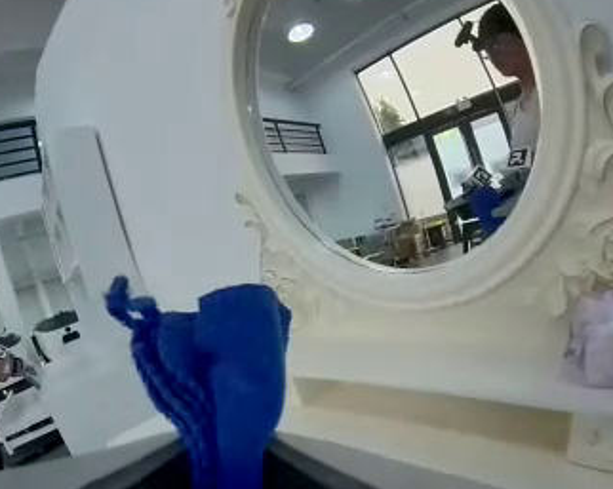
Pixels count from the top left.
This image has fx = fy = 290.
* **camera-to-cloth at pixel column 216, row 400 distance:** 0.08 m
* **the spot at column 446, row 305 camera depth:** 0.38 m
